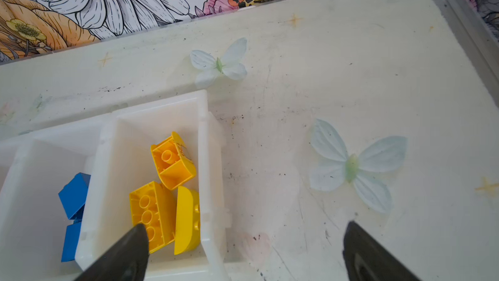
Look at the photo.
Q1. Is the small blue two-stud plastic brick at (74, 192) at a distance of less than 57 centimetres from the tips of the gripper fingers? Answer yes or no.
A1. yes

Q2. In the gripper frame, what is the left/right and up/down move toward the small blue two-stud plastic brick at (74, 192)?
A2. 19.9 centimetres to the left; 9.6 centimetres down

